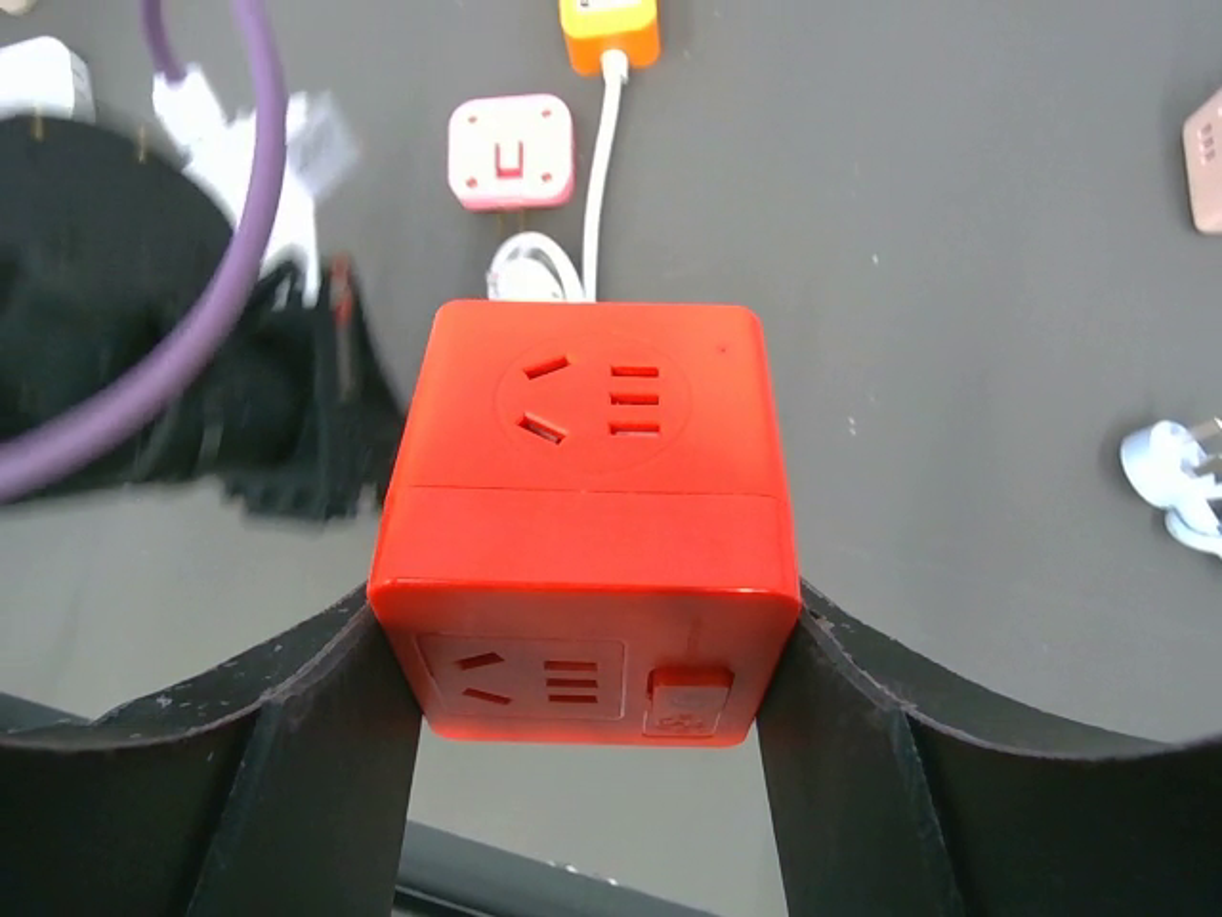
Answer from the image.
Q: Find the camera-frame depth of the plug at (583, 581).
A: 10.1 cm
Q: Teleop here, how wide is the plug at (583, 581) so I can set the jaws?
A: 5.9 cm
